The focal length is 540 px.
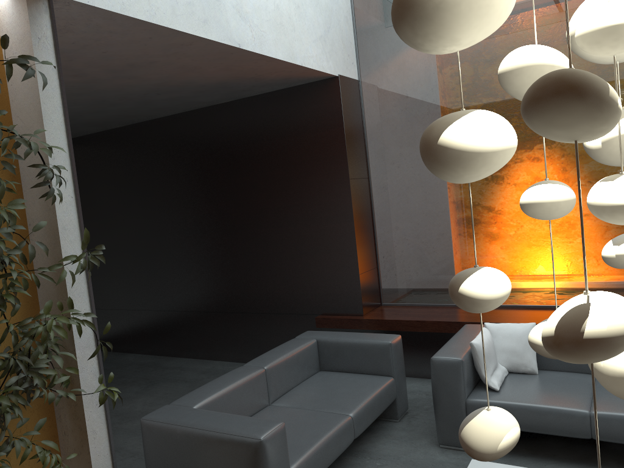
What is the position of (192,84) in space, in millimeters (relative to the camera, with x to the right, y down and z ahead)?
(-1098, -1379, 4982)

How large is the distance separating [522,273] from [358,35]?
2916 mm

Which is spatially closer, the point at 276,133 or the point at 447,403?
the point at 447,403

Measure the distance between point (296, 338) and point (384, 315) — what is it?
115cm

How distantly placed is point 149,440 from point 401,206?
3.43m

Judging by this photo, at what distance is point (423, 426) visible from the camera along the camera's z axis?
13.7ft

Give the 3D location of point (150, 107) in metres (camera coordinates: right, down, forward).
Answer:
(-1.75, -1.37, 5.86)

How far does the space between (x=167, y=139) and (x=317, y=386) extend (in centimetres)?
375

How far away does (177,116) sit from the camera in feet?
21.0

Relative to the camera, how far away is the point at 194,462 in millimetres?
2993

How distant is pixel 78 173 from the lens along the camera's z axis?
7.45 m

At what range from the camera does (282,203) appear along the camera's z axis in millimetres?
5794

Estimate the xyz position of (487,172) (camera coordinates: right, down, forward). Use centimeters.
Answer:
(22, -8, 67)

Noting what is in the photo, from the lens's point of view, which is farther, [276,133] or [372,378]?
[276,133]

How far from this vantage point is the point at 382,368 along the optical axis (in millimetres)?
4297

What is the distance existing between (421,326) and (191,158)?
3.29 metres

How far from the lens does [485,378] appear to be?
0.72 meters

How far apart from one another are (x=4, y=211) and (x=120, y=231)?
16.5 ft

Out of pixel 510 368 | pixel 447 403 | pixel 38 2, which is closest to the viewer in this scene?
pixel 38 2

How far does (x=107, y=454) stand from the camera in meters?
2.82

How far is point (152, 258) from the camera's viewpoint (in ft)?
22.6

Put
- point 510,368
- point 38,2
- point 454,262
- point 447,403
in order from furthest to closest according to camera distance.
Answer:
point 454,262 → point 510,368 → point 447,403 → point 38,2
